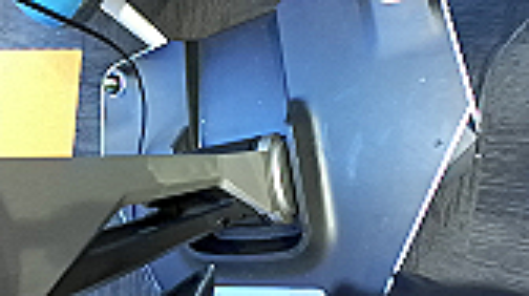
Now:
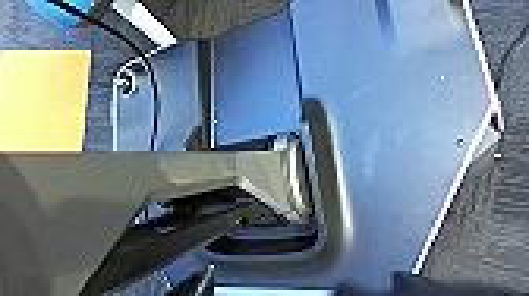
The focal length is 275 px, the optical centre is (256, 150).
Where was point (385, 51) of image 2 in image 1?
[368, 54]
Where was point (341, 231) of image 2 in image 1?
[325, 231]
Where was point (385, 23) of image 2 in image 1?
[368, 27]
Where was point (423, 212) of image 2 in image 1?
[404, 211]
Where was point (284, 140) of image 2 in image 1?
[269, 140]
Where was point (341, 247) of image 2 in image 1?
[325, 246]
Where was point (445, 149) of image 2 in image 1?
[424, 150]
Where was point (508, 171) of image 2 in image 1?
[489, 171]
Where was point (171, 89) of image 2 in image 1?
[159, 90]
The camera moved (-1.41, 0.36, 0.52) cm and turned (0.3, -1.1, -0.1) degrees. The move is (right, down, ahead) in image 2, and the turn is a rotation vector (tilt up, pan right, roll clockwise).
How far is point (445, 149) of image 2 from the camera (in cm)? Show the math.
Same point in image 1: (424, 150)
Lens distortion: small
Corrected for the turn = (424, 150) rotated by (-0.3, 1.1, 0.1) degrees = (431, 152)
Parallax in x = 431 - 445 = -14 px
Pixels from centre = 431 - 256 = 175 px
Depth = (focal length * move right - pixels from centre * move ahead) / parallax = (275 * (-1.41) - 175 * 0.52) / (-14) = (-387.75 - 91) / (-14) = -478.75 / (-14) = 34.2 cm
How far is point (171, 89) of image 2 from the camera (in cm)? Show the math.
Same point in image 1: (159, 90)
Lens distortion: small
Corrected for the turn = (159, 90) rotated by (-0.3, 1.1, 0.1) degrees = (165, 92)
Parallax in x = 165 - 171 = -6 px, too small to triangulate
Estimated depth ~ 54.8 cm
